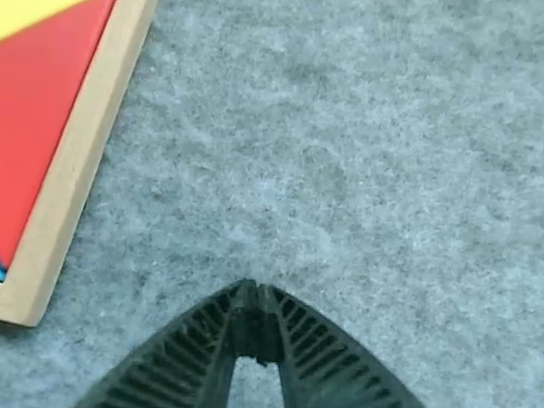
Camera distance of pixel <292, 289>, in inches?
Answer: 5.8 in
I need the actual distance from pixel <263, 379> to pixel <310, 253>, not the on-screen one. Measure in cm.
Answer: 3.9 cm
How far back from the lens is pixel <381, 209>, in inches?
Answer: 6.0 in
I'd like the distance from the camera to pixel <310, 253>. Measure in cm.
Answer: 14.9 cm
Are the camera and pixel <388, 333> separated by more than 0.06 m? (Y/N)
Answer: Y
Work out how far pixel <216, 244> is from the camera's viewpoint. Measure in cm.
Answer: 15.0 cm
